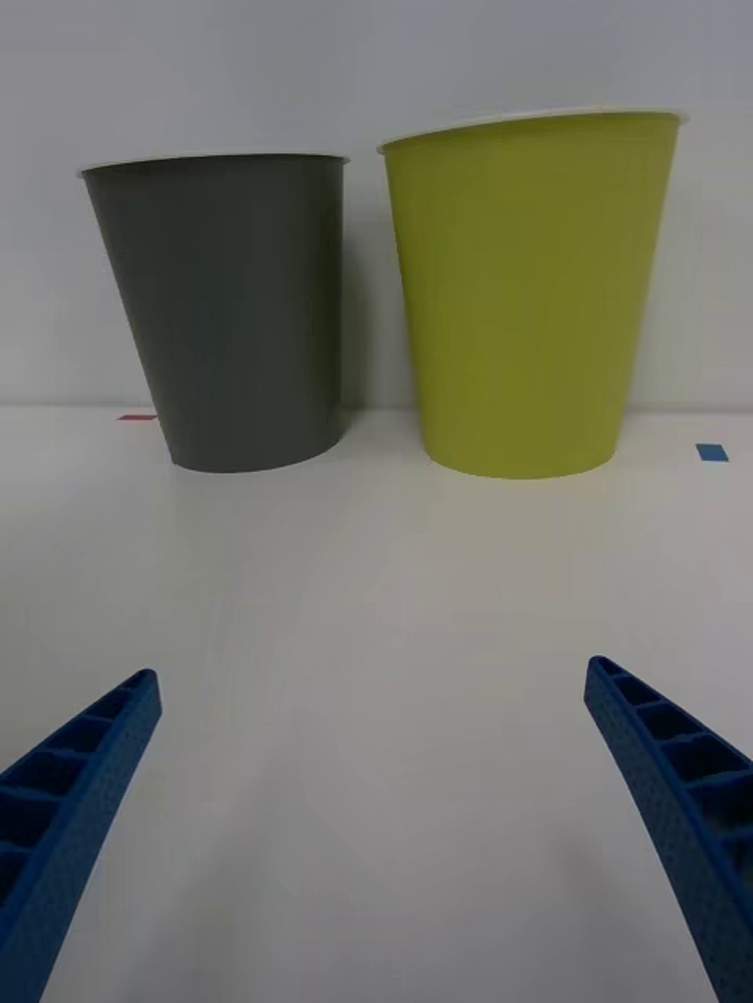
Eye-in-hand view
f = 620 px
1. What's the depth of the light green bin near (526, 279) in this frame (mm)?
388 mm
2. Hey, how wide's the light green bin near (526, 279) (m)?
0.167 m
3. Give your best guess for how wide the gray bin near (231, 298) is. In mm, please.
166 mm
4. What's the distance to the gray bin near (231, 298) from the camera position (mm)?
440 mm
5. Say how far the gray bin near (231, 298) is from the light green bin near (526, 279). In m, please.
0.205 m
